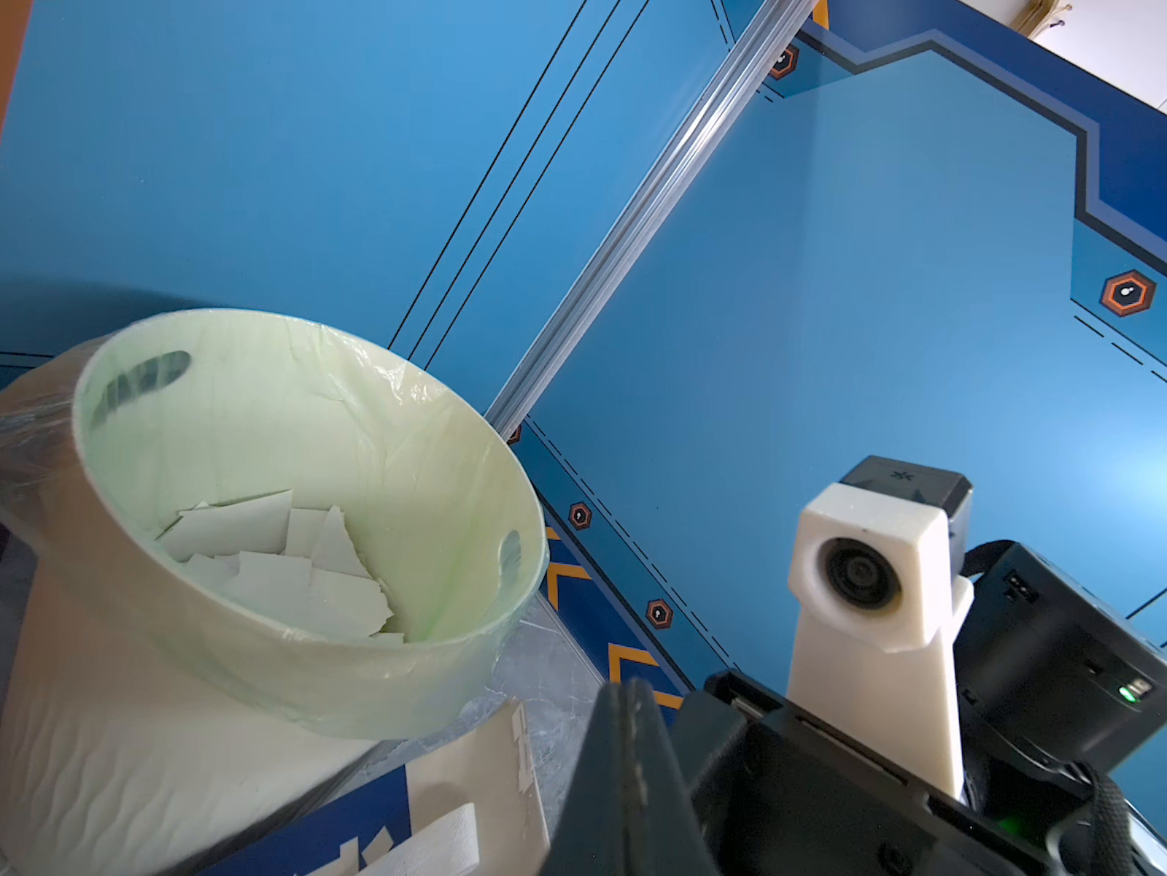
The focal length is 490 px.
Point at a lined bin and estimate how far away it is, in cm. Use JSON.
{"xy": [305, 683], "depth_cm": 20.9}
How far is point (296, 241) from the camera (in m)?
0.448
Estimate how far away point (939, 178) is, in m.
0.605
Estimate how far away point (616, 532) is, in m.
0.801
